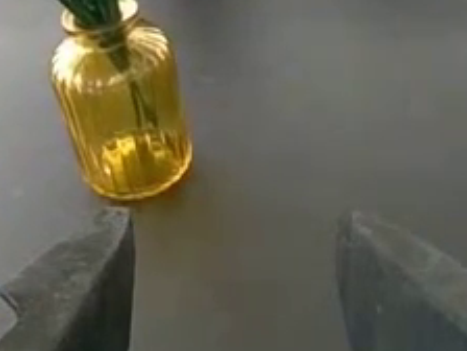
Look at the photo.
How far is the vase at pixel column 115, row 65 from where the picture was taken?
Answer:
30.4 centimeters.
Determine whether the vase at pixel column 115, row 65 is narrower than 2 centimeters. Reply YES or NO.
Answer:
NO.
